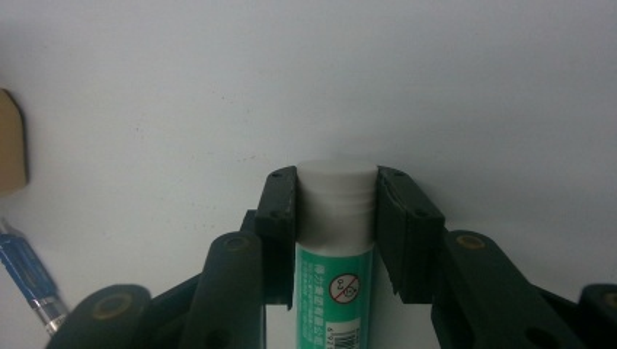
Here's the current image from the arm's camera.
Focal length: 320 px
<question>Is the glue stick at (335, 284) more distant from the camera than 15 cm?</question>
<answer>no</answer>
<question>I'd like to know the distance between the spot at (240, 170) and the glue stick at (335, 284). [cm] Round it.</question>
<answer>7 cm</answer>
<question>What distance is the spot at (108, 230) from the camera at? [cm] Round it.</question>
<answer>16 cm</answer>
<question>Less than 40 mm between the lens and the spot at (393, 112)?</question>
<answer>no</answer>
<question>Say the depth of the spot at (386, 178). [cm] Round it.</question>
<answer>9 cm</answer>
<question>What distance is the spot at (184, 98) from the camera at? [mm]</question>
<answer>132 mm</answer>
